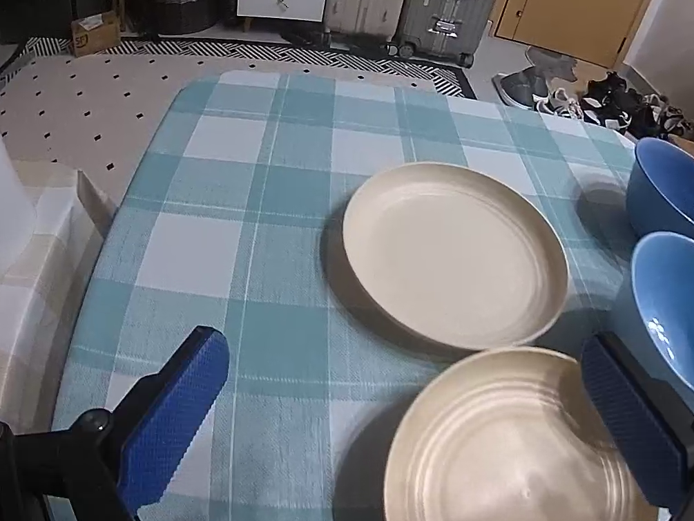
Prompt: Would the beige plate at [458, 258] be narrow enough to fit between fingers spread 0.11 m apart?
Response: No.

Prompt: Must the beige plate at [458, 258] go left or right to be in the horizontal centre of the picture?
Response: Left.

